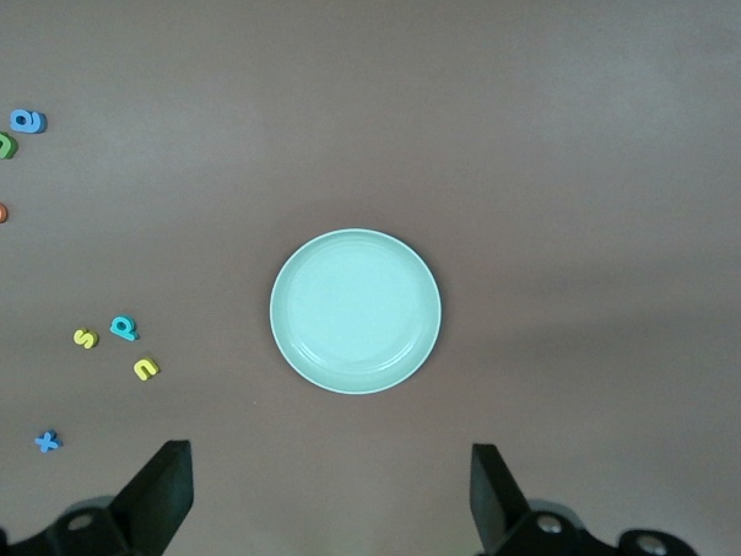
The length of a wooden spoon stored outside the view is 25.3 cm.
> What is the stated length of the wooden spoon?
25.3 cm
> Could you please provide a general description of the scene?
A round, pale turquoise plate rests near the centre of a plain brownish-grey surface. Several small, colourful pieces, some shaped like letters, are scattered along the left side. Two dark gripper fingers are visible at the bottom edge.
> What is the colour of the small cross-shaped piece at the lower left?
The small cross-shaped piece is blue.
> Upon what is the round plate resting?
The round plate is resting on a plain brownish-grey surface.
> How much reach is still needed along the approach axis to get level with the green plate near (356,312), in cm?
About 40.6 centimeters, forward only.
